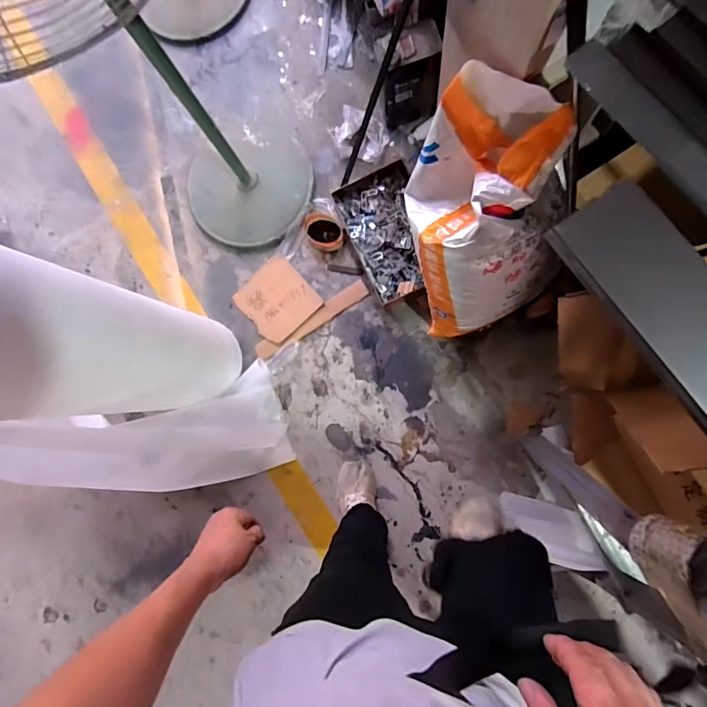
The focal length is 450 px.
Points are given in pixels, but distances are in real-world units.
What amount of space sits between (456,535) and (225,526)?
87.5 cm

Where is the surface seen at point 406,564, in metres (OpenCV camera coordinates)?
(0.154, 0.619, 1.314)

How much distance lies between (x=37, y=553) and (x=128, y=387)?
3.222ft

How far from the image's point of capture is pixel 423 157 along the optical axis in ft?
3.24

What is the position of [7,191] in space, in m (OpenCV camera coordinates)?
(-1.238, -0.579, 1.603)

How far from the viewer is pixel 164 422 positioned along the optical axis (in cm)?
134.3

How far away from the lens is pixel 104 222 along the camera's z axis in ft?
5.10

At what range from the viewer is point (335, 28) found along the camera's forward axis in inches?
60.10

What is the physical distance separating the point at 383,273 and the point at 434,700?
1153 millimetres

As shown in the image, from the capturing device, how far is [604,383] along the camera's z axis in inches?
43.92

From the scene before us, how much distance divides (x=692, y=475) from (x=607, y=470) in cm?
19.9

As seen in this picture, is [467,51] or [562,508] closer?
[467,51]

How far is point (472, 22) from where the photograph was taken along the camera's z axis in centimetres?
79.3

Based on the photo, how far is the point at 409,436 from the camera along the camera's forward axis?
1355 mm

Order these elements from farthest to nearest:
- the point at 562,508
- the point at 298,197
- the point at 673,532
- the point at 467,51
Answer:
the point at 298,197
the point at 562,508
the point at 467,51
the point at 673,532

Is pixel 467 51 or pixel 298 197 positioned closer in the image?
pixel 467 51

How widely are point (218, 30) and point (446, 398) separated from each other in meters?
1.49

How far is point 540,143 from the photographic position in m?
0.81

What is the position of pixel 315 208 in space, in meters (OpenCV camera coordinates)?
(-0.121, -0.462, 1.430)

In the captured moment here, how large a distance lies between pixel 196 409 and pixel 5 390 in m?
0.67

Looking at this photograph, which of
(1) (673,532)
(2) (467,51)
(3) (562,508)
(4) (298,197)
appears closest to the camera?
(1) (673,532)

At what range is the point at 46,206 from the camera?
5.206 ft

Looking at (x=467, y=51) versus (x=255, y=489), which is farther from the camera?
(x=255, y=489)
